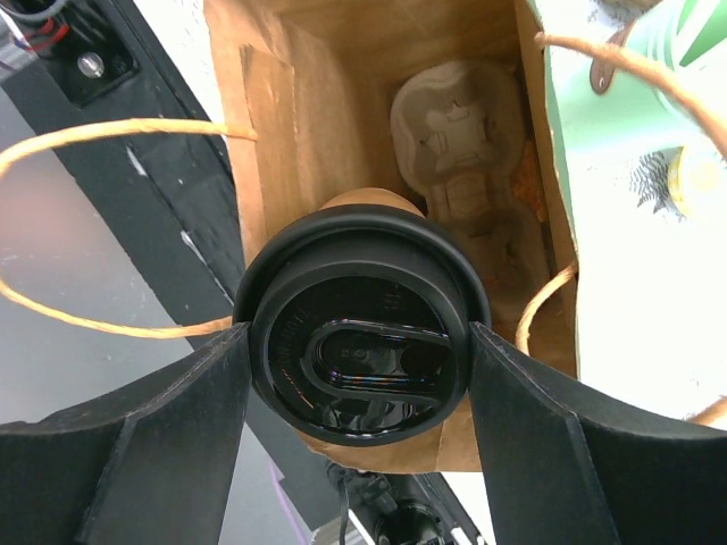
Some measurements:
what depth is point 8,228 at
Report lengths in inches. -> It's about 15.9 in away.
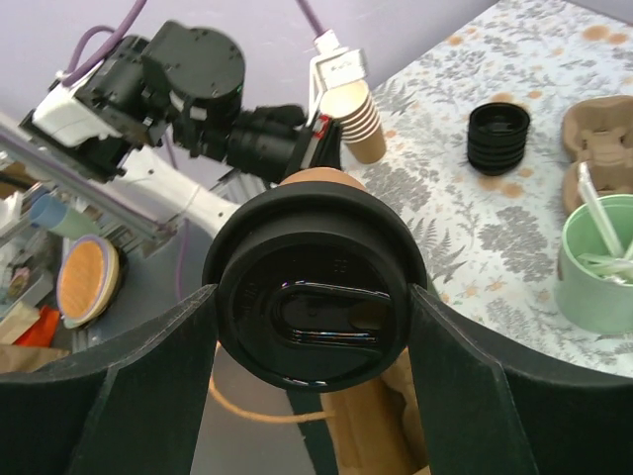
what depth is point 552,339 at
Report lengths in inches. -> It's about 19.7 in away.
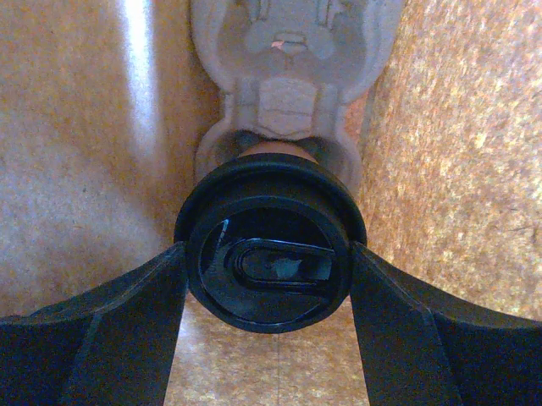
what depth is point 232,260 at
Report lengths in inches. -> It's about 5.3 in away.
